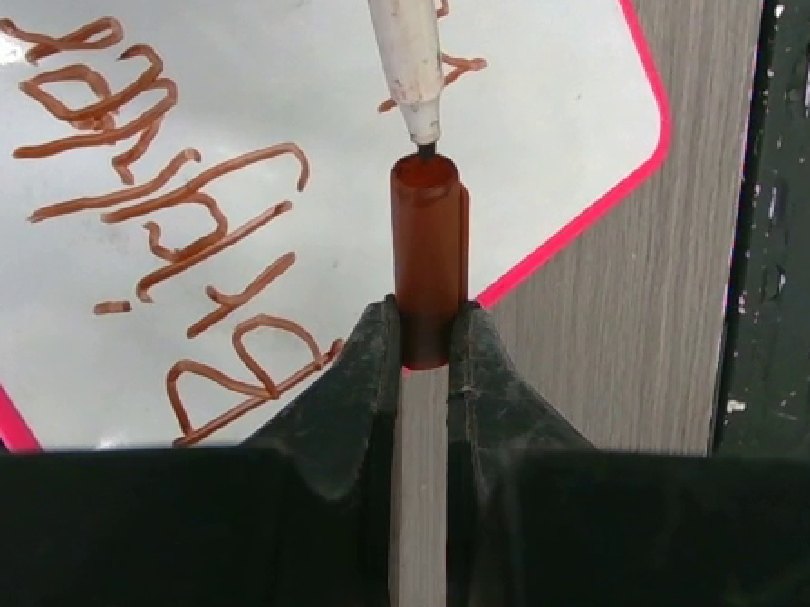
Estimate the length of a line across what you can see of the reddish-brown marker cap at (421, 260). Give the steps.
Physical span ~ 1.2 cm
Opposite edges: (395, 262), (466, 259)
Span in pixels = sqrt((466 - 395)**2 + (262 - 259)**2) = 71 px
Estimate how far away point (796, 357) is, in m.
0.391
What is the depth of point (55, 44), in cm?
19.6
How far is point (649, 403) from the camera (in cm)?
40.8
